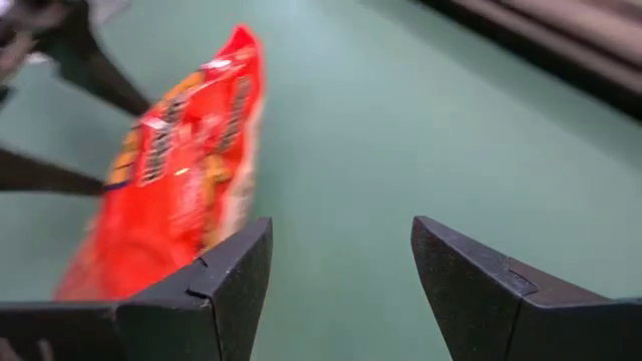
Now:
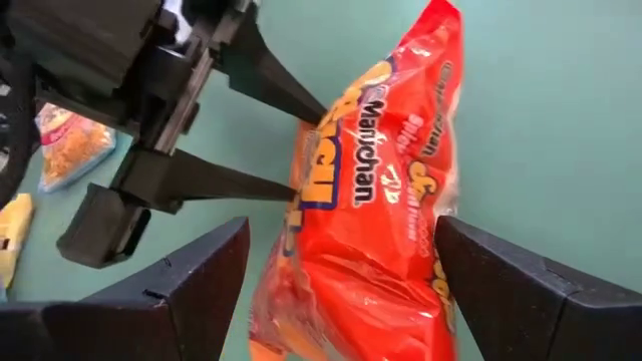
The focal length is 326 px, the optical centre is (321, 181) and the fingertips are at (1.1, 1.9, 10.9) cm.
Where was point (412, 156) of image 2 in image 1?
[206, 149]
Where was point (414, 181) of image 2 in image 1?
[208, 170]
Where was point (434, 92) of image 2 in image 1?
[231, 100]
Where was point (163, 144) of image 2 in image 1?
out of view
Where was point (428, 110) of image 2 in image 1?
[223, 114]
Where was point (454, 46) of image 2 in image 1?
[254, 66]
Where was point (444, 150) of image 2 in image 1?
[238, 147]
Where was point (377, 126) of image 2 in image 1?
[175, 122]
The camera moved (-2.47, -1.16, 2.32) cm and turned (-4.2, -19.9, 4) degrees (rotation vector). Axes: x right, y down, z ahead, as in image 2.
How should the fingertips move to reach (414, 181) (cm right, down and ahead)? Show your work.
In image 1: (208, 170)
Lens distortion: small
Without the rotation = (208, 170) rotated by (4.2, 19.9, -4) degrees = (324, 151)
Disparity in x = 324 - 414 = -90 px
Pixels from centre = 324 - 321 = 3 px
Depth = (focal length × move right - pixels from centre × move ahead) / disparity = (326 × (-2.47) - 3 × 2.32) / (-90) = (-805.22 - 6.96) / (-90) = -812.18 / (-90) = 9.0 cm
Right of the camera = (x - centre x) × depth / focal length = (414 - 321) × 9.0 / 326 = 2.6 cm
Down from the camera = (y - centre y) × depth / focal length = (181 - 181) × 9.0 / 326 = 0.0 cm
From the fingertips = (right, down, depth) - fingertips = (2.6, 0.0, 9.0) - (1.1, 1.9, 10.9) = (1.5, -1.9, -1.9) cm
Is that point where the fingertips would close? no
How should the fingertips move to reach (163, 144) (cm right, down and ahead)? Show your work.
In image 1: out of view, so can't triangulate
Estimated depth ≈ 16.0 cm
Right of the camera = (x - centre x) × depth / focal length = (163 - 321) × 16.0 / 326 = -7.8 cm
Down from the camera = (y - centre y) × depth / focal length = (144 - 181) × 16.0 / 326 = -1.8 cm
From the fingertips = (right, down, depth) - fingertips = (-7.8, -1.8, 16.0) - (1.1, 1.9, 10.9) = (-8.9, -3.7, 5.1) cm
Is that point where the fingertips would close? no
